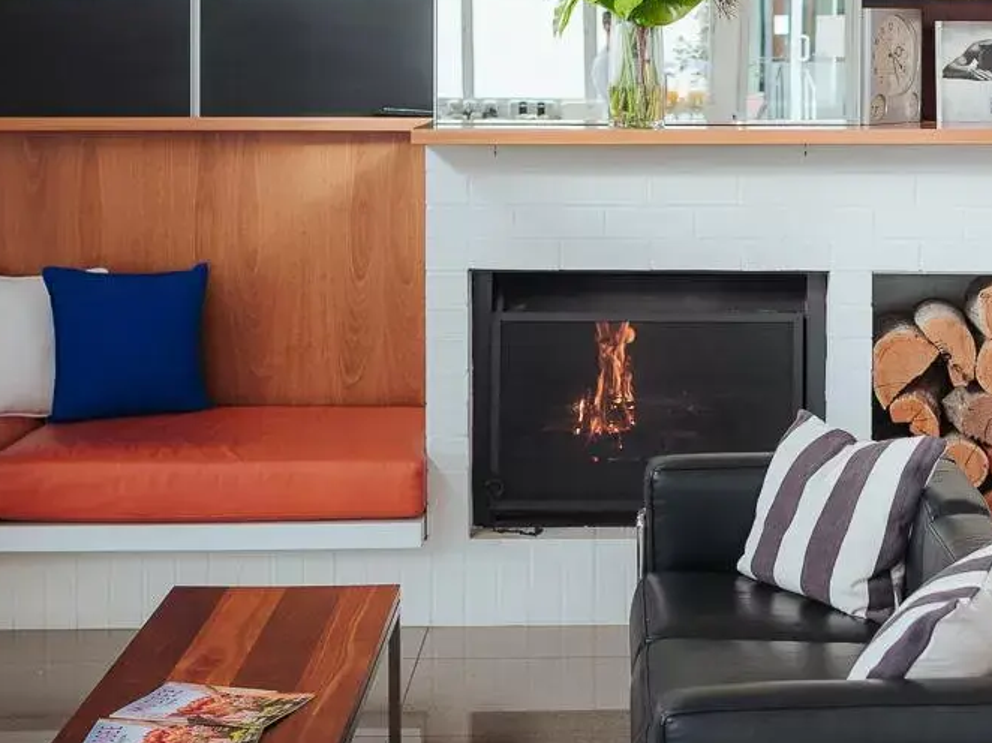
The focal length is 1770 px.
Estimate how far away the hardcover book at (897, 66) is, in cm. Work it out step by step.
Endpoints: (893, 8), (893, 125)
True size ≈ 34.2 cm
Apparent size = 125 - 8 = 117 px
Depth = focal length * true size / apparent size = 1770 * 34.2 / 117 = 517.4 cm
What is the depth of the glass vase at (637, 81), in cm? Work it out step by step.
Endpoints: (636, 24), (635, 128)
True size ≈ 27.5 cm
Apparent size = sqrt((636 - 635)^2 + (128 - 24)^2) = 104 px
Depth = focal length * true size / apparent size = 1770 * 27.5 / 104 = 468.0 cm
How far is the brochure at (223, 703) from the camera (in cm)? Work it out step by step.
Endpoints: (112, 716), (310, 697)
True size ≈ 34.0 cm
Apparent size = sqrt((310 - 112)^2 + (716 - 697)^2) = 199 px
Depth = focal length * true size / apparent size = 1770 * 34.0 / 199 = 302.4 cm
